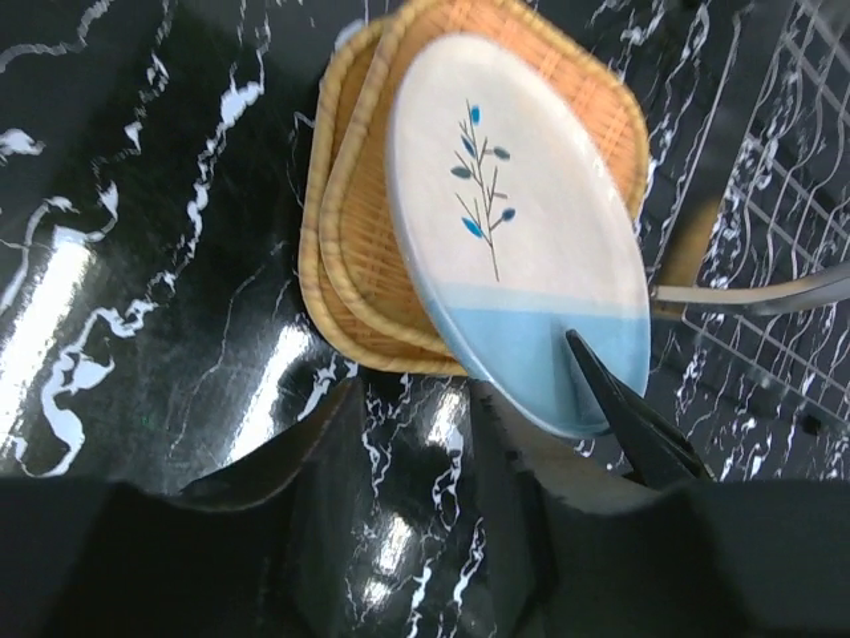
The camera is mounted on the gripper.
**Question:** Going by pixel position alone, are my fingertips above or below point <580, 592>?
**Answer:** In the 2D image, the fingertips are above point <580, 592>.

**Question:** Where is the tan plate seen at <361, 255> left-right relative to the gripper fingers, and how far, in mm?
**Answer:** Maybe 34 millimetres to the left.

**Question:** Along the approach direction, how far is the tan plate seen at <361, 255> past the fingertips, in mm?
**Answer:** Around 124 millimetres to go.

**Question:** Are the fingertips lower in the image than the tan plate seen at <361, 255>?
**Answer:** Yes.

